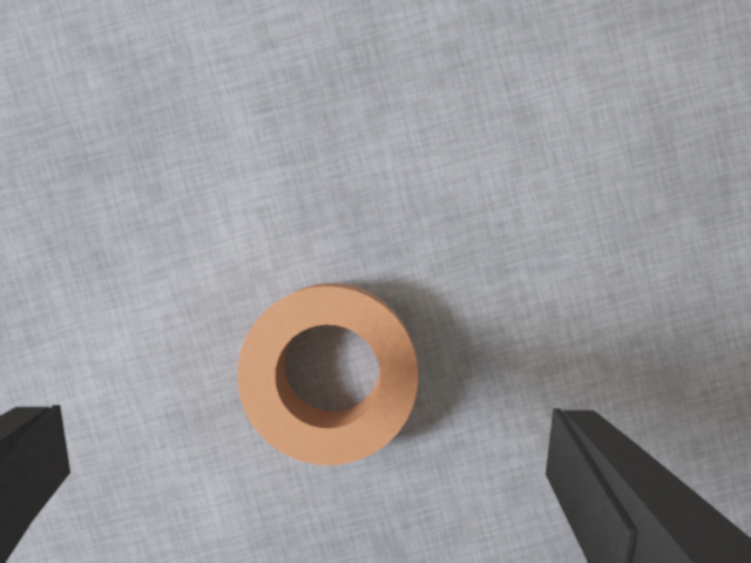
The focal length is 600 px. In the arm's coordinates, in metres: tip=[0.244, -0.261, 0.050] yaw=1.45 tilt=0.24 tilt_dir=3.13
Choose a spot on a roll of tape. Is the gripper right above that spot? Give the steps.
Roll of tape: at (309, 422)
Where the gripper would land: (336, 363)
Gap right in the image ~ -0.007 m
Gap up in the image ~ -0.015 m
Image right, in the arm's axes = (cos(yaw), sin(yaw)) = (cos(1.45), sin(1.45)) = (0.121, 0.993)
Image up, in the arm's axes = (-sin(yaw), cos(yaw)) = (-0.993, 0.121)
Move = gap right * image right + gap up * image up = -0.007 * (0.121, 0.993) + (-0.015) * (-0.993, 0.121) = (0.014, -0.009) m
New position = tip + move = (0.244, -0.261) + (0.014, -0.009) = (0.258, -0.270) m
Length of the move = sqrt(0.014**2 + (-0.009)**2) = 0.017 m
Lined up (within 0.02 m)? 0.017 < 0.02, so yes
